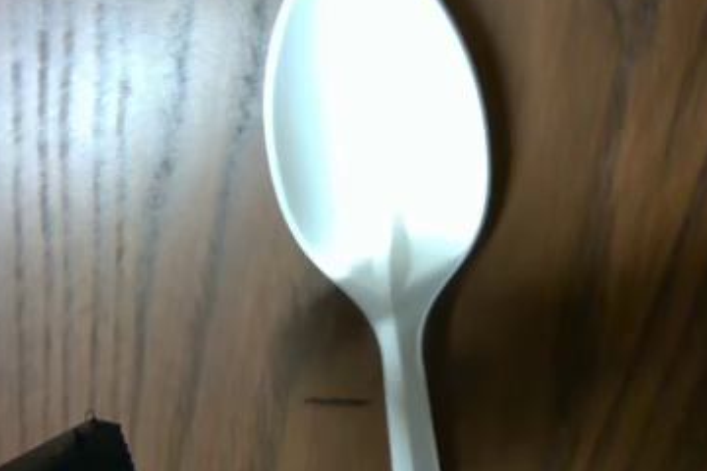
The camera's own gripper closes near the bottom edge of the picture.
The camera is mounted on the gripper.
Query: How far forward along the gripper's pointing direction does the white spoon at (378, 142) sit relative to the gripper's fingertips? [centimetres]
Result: About 4.2 centimetres along the axis.
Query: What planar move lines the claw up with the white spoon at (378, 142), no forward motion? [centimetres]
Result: It needs 0.7 centimetres to the left and 3.6 centimetres up.
